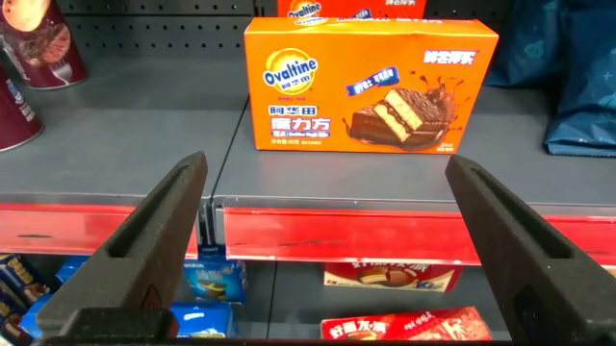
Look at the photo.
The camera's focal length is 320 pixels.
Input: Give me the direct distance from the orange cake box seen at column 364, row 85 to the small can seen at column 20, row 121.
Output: 30.2 centimetres
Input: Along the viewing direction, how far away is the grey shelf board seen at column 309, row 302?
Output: 62.9 centimetres
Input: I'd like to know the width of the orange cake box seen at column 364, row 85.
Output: 10.5 centimetres
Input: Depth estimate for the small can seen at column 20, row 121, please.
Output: 28.3 centimetres
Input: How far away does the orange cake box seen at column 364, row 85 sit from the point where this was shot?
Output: 23.9 centimetres
